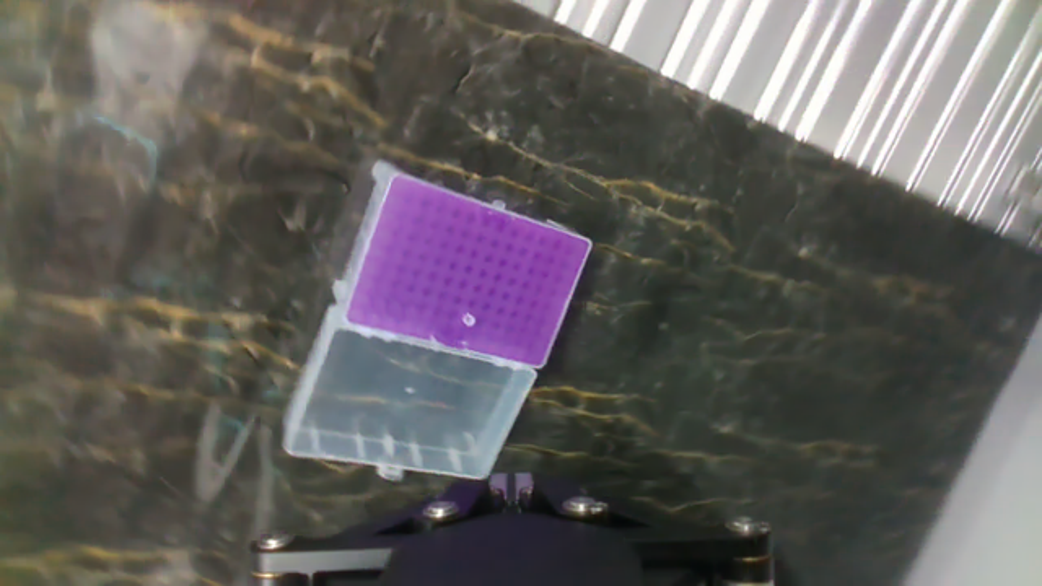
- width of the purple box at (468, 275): 3.1 inches
